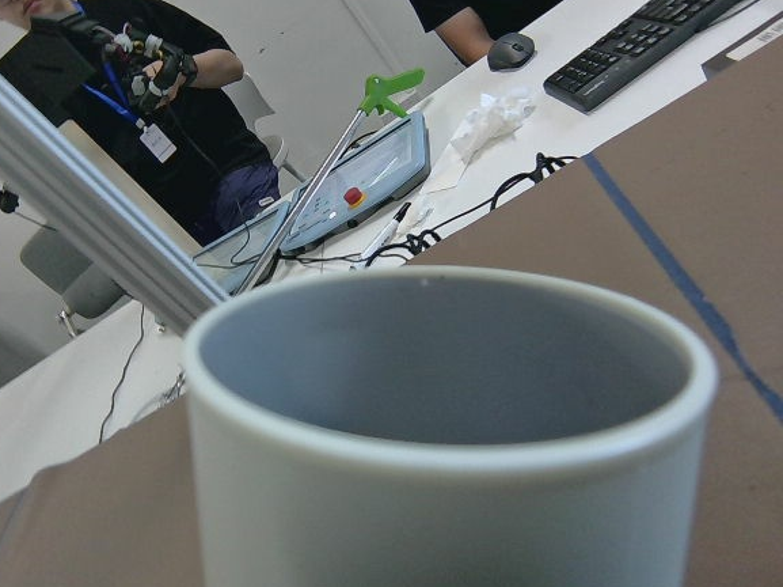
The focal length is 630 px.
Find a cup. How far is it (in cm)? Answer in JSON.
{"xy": [410, 430], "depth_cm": 14.7}
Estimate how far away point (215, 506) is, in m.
0.095
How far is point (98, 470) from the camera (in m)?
0.735
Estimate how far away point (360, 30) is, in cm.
232.9
